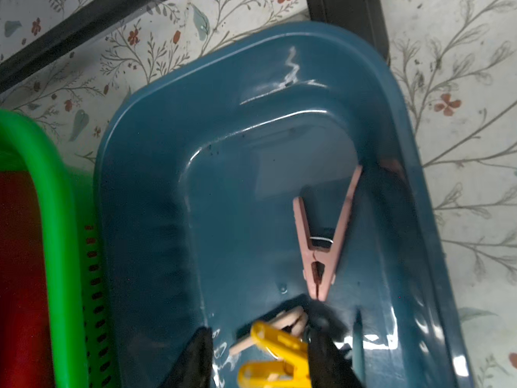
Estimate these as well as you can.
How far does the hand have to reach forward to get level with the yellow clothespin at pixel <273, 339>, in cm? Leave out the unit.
3.0
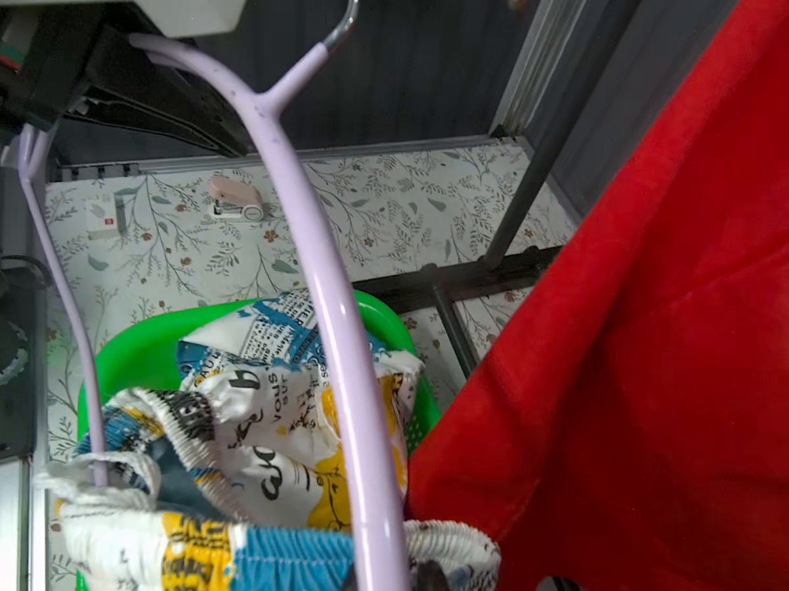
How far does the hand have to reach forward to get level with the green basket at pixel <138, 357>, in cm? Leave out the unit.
25.2
